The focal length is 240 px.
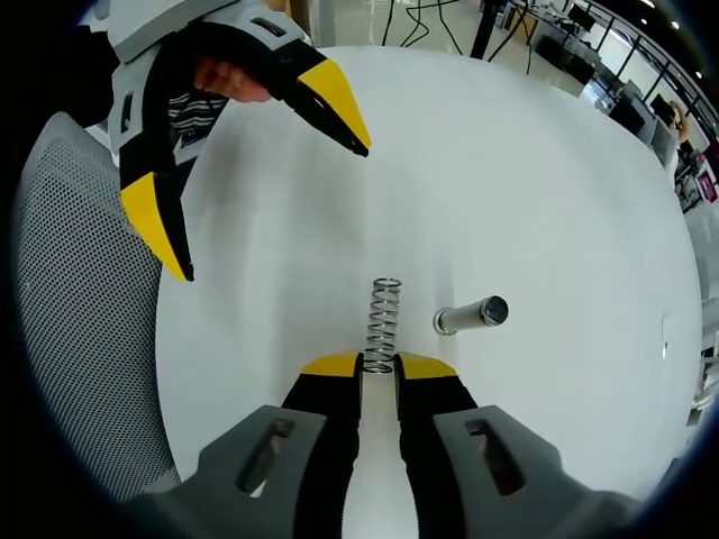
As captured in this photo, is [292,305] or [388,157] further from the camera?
[388,157]

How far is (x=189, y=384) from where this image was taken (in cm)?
10.9

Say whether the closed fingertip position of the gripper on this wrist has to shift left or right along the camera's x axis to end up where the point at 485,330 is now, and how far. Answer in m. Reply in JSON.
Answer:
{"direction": "right", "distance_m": 0.070}

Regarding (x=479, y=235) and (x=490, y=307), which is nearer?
(x=490, y=307)

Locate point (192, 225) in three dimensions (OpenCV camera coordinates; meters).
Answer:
(-0.142, -0.028, 0.153)

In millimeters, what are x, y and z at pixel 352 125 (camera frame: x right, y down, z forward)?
(-7, -57, 90)

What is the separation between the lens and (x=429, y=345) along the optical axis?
128mm

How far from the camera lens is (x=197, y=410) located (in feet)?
0.338

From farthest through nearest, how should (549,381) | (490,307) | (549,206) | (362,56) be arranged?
1. (362,56)
2. (549,206)
3. (549,381)
4. (490,307)

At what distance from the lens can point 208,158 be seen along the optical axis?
18.0 cm

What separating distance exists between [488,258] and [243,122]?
10.49 inches

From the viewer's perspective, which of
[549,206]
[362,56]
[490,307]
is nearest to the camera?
[490,307]

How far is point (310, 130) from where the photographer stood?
7.52 inches

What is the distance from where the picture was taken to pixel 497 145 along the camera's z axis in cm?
19.3

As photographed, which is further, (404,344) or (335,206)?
(335,206)

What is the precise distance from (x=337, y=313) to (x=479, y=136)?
0.687 ft

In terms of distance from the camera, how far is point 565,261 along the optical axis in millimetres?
153

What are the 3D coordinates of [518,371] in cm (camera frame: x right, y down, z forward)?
(9.9, 7.4, 12.1)

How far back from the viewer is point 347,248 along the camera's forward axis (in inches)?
5.87

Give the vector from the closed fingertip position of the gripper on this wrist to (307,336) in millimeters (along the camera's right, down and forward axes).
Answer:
(-39, -18, 3)

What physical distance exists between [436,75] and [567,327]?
1.055 feet

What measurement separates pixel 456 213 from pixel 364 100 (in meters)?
0.157

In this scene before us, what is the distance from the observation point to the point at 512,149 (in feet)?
0.633

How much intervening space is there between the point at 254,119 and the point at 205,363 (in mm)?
233

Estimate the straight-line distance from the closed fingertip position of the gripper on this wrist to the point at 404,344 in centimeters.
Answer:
2.2

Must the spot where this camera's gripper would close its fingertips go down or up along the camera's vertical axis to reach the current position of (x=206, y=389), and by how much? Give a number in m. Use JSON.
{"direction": "down", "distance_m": 0.022}

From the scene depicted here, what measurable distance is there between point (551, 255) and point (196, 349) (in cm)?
27.5
